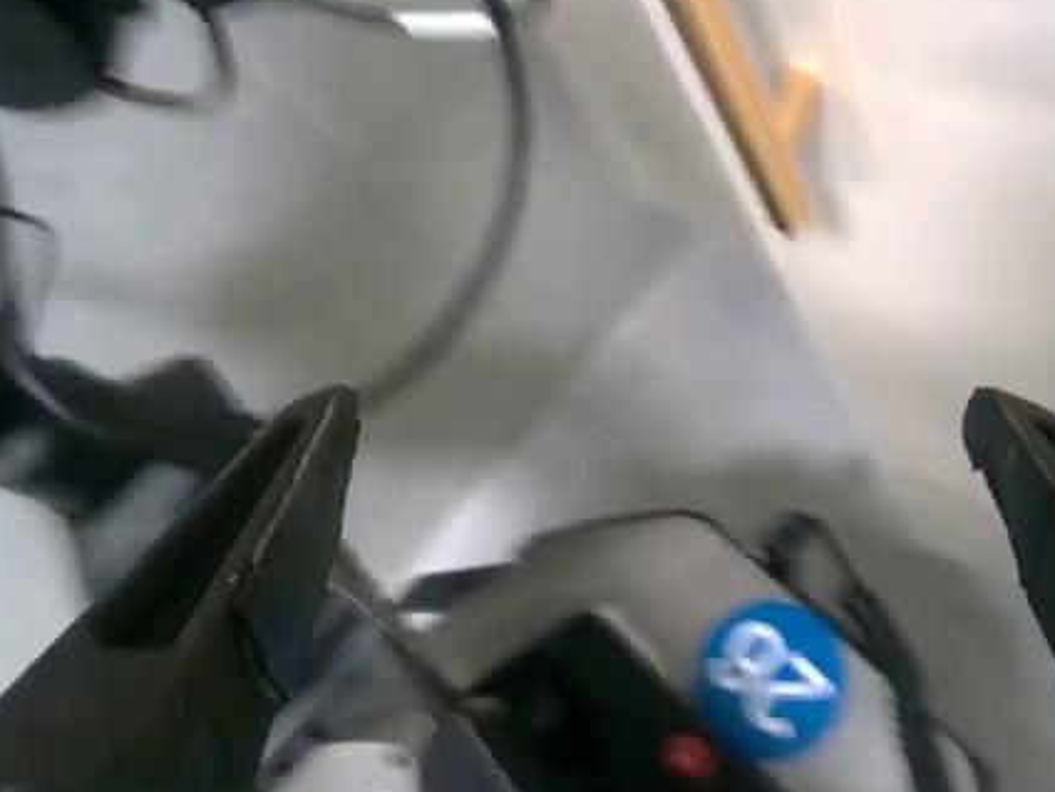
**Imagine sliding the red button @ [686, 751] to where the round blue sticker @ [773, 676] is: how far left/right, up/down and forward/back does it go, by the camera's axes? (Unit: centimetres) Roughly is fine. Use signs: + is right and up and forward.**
5, 5, 0

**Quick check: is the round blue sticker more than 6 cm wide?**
Yes.

